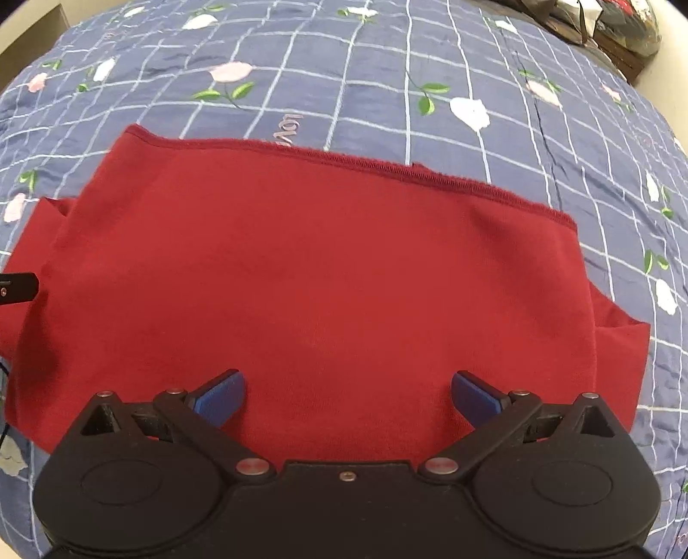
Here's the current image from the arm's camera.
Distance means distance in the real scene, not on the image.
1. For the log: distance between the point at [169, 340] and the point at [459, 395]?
14.9cm.
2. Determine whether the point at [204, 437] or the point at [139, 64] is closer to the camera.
The point at [204, 437].
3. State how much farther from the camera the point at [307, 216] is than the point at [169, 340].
3.5cm.
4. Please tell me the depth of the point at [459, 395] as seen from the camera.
12.3cm.
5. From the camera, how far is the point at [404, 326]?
17.0cm.
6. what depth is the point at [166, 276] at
16.7cm.
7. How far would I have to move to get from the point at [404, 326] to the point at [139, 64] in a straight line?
46.2cm.
